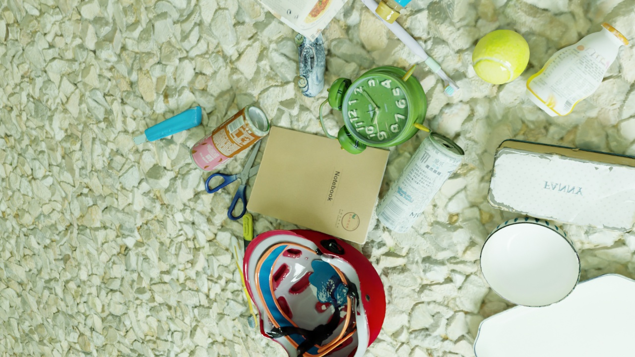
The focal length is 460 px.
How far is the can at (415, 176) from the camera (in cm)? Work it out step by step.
Edges: (449, 138), (387, 228)
Actual span ≈ 15.5 cm
Apparent span = √((449 − 387)² + (228 − 138)²) = 109 px
Distance = focal length × actual span ÷ apparent span = 460 × 15.5 ÷ 109 = 65.4 cm
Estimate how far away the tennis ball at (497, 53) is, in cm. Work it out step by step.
Edges: (472, 57), (529, 57)
Actual span ≈ 7.0 cm
Apparent span = 529 − 472 = 57 px
Distance = focal length × actual span ÷ apparent span = 460 × 7.0 ÷ 57 = 56.5 cm
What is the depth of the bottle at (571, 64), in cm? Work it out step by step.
Edges: (539, 107), (617, 30)
Actual span ≈ 12.7 cm
Apparent span = √((617 − 539)² + (107 − 30)²) = 110 px
Distance = focal length × actual span ÷ apparent span = 460 × 12.7 ÷ 110 = 53.1 cm
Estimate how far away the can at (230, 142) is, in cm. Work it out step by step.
Edges: (194, 162), (265, 114)
Actual span ≈ 14.6 cm
Apparent span = √((265 − 194)² + (162 − 114)²) = 86 px
Distance = focal length × actual span ÷ apparent span = 460 × 14.6 ÷ 86 = 78.1 cm
